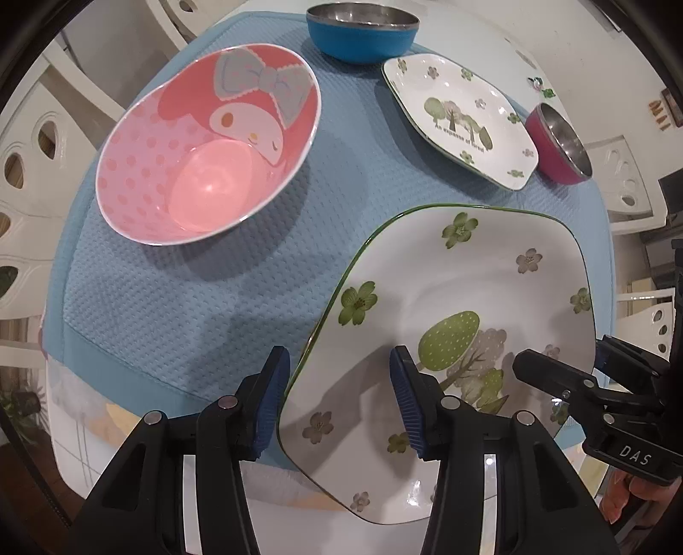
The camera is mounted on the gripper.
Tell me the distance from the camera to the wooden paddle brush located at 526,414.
no wooden paddle brush visible

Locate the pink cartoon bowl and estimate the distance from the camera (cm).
205,149, 17.2 cm

